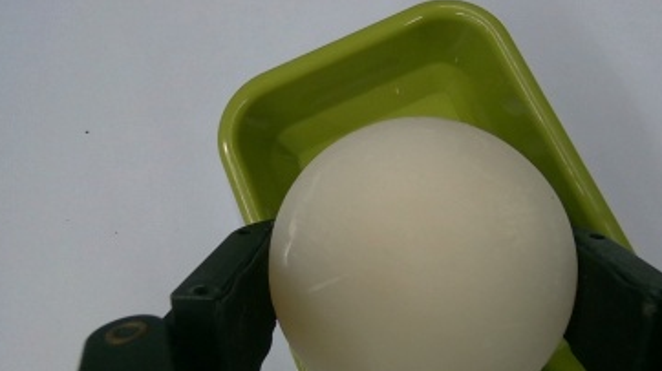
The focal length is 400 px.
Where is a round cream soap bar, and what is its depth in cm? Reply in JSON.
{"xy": [425, 256], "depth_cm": 6.6}
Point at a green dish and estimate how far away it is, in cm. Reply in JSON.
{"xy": [432, 64], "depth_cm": 13.4}
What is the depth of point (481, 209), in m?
0.07
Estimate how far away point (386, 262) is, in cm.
6.7
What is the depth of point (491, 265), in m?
0.07
